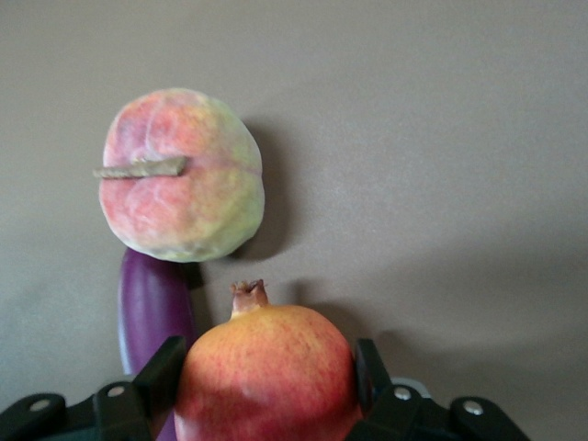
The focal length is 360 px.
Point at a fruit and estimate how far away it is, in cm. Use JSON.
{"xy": [270, 374], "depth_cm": 12.3}
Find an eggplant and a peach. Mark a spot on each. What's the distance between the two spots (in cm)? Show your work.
Eggplant: pixel (153, 291), depth ~ 18.9 cm
Peach: pixel (193, 216), depth ~ 14.0 cm
Offset across the image ~ 5.3 cm
Depth offset = 18.9 - 14.0 = 4.9 cm
Total distance = sqrt(offset across the image**2 + depth offset**2) = sqrt(5.3**2 + 4.9**2) = 7.2 cm
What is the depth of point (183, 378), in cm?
13.3
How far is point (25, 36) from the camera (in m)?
0.27
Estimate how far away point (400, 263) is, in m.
0.17
